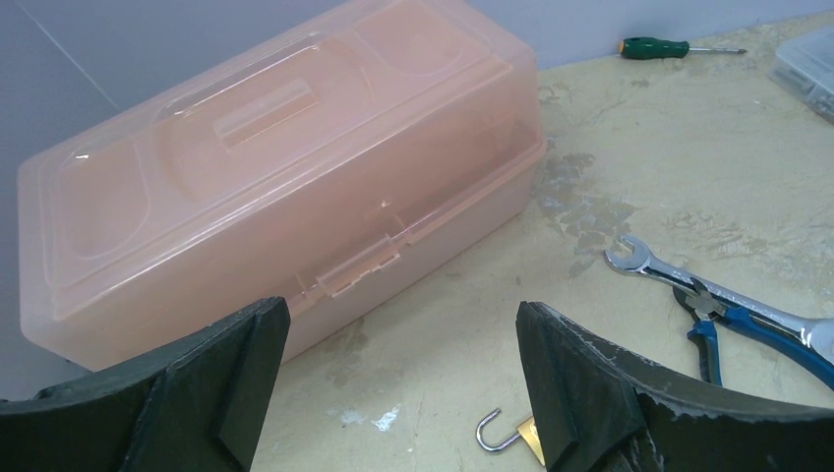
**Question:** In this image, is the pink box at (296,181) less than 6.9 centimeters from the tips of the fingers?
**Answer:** No.

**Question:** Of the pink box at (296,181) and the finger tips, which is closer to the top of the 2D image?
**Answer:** The pink box at (296,181).

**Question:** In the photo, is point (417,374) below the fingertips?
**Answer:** Yes.

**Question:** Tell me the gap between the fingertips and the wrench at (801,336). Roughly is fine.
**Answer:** About 41 centimeters.

